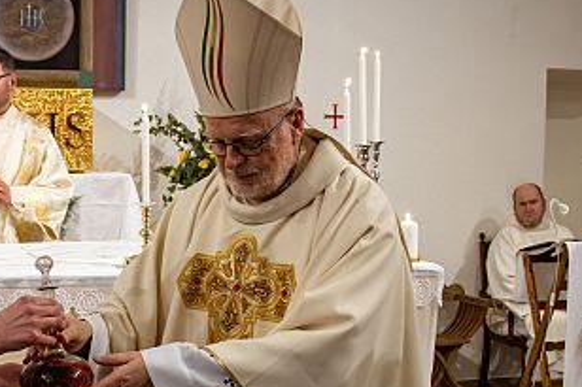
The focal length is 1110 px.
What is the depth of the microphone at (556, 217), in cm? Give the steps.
Edges: (557, 198), (560, 239)
True size across the line of sight ~ 25.4 cm
Size in pixels = sqrt((560 - 557)**2 + (239 - 198)**2) = 41 px
Distance = focal length * true size / size in pixels = 1110 * 25.4 / 41 = 687.7 cm
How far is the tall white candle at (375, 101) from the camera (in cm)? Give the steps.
Edges: (376, 49), (376, 142)
True size across the line of sight ~ 38.1 cm
Size in pixels = 142 - 49 = 93 px
Distance = focal length * true size / size in pixels = 1110 * 38.1 / 93 = 454.7 cm
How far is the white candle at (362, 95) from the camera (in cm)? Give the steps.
Edges: (363, 47), (362, 144)
True size across the line of sight ~ 37.8 cm
Size in pixels = sqrt((363 - 362)**2 + (144 - 47)**2) = 97 px
Distance = focal length * true size / size in pixels = 1110 * 37.8 / 97 = 432.6 cm
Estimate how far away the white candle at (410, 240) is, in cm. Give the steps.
Edges: (404, 212), (418, 260)
True size across the line of sight ~ 20.5 cm
Size in pixels = sqrt((418 - 404)**2 + (260 - 212)**2) = 50 px
Distance = focal length * true size / size in pixels = 1110 * 20.5 / 50 = 455.1 cm
